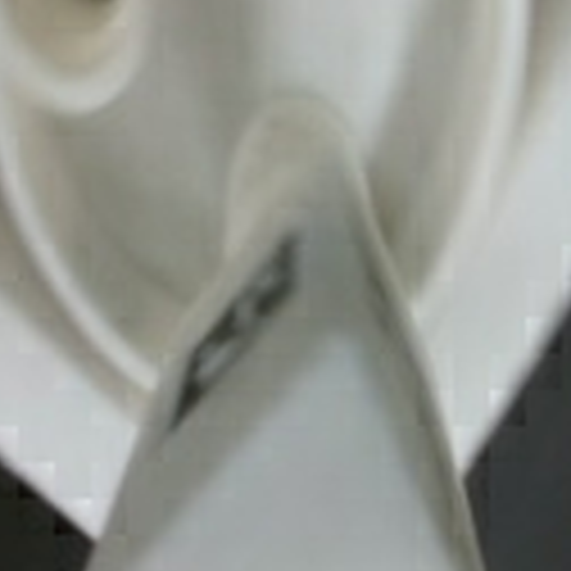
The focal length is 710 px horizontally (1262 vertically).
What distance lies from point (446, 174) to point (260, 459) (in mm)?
90

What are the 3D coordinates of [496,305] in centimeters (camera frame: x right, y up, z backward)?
(4.3, -0.2, -14.8)

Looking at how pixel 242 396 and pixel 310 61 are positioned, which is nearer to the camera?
pixel 242 396

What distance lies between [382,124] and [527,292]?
0.036 metres

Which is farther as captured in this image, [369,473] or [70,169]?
[70,169]

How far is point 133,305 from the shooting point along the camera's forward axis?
0.522ft

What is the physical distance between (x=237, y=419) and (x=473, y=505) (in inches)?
5.55

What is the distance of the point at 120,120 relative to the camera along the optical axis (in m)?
0.155

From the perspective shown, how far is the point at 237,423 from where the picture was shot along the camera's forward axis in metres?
0.073

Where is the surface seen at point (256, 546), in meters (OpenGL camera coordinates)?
(-0.003, -0.015, -0.071)

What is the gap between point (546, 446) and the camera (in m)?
0.196

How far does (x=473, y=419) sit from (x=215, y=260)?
6.1cm

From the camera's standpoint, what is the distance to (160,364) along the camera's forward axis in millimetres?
154

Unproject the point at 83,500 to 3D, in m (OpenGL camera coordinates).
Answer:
(-0.044, -0.026, -0.156)

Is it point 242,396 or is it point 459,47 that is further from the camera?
point 459,47

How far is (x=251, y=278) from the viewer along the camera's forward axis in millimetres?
109

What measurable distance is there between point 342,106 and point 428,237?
25mm

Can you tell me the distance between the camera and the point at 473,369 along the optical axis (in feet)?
0.499

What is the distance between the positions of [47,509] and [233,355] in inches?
4.69

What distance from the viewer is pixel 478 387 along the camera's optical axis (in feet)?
0.503

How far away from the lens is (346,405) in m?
0.068
